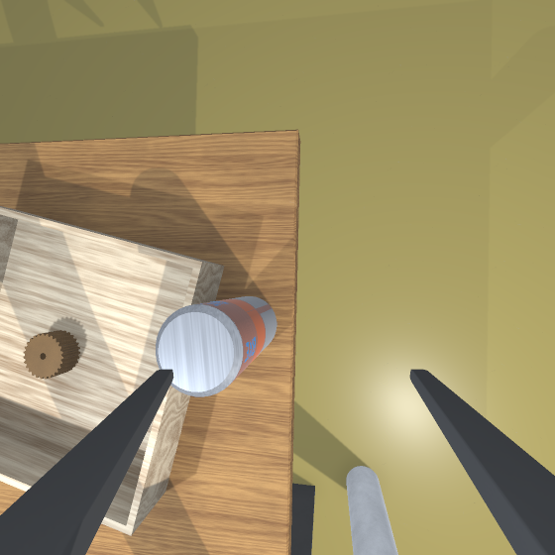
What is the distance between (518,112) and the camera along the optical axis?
0.87 m

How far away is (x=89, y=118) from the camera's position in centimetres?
106.3

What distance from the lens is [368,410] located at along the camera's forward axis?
914 mm

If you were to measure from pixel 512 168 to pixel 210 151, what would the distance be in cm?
89.9

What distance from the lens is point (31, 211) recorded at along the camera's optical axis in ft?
1.16

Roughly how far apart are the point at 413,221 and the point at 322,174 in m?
0.29

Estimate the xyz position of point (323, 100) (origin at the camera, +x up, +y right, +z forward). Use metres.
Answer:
(0.516, 0.134, 0.950)

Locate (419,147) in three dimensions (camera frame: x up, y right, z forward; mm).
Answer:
(363, 396, 907)

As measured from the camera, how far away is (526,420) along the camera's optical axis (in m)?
0.85

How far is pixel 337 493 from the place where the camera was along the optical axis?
0.92 metres

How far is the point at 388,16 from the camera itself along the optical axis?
0.93m

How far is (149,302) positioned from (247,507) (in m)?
0.22

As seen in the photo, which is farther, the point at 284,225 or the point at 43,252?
the point at 43,252

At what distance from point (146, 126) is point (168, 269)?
35.55 inches

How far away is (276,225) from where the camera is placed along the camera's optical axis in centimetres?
31.4

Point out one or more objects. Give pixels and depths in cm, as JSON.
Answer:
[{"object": "gear", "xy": [52, 354], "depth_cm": 31.9}, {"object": "can", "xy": [213, 342], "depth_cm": 18.2}, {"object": "bin", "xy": [109, 338], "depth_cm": 33.5}]

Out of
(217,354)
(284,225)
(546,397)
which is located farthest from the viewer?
(546,397)
